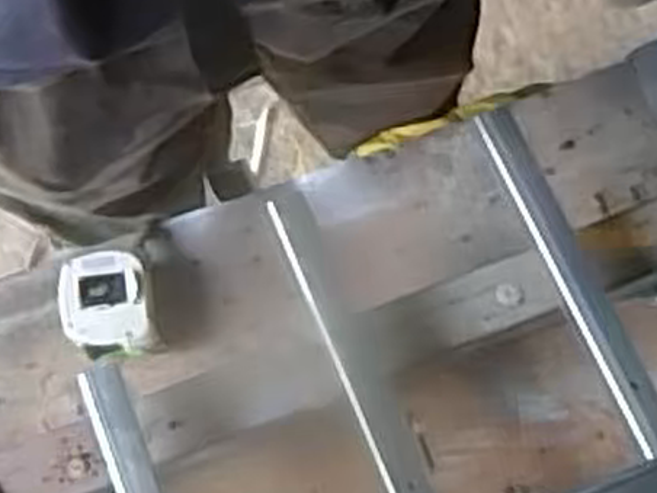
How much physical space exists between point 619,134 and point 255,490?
32.2 centimetres

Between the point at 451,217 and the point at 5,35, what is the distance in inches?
12.05

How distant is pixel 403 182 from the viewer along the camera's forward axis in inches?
28.54

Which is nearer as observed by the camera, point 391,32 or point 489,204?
point 489,204

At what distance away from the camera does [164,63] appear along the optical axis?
680 mm

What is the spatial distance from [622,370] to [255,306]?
0.710ft

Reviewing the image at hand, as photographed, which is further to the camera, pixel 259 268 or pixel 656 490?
pixel 259 268

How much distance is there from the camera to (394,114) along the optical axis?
1061 millimetres

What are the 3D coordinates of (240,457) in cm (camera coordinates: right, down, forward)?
(-5.1, 12.2, 66.1)

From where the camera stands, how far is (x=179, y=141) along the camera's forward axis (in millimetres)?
753

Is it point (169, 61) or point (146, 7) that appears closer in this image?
point (146, 7)

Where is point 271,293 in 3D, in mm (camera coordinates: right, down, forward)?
(-35, 28, 697)

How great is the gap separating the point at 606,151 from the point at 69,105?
1.112 ft

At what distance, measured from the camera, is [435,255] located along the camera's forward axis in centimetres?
71.2

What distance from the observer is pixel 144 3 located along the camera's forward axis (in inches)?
21.78

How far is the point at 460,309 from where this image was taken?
65.8 centimetres

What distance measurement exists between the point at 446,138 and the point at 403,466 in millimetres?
234

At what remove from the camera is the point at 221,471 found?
2.154ft

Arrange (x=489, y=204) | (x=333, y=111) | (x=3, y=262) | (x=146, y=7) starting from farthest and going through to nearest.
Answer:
(x=3, y=262)
(x=333, y=111)
(x=489, y=204)
(x=146, y=7)

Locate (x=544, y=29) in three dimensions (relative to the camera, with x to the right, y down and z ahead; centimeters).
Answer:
(28.8, -28.9, 157.4)

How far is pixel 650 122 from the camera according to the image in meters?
0.745

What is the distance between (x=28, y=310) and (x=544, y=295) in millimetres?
307

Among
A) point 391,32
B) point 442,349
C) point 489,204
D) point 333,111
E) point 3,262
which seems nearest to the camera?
point 442,349
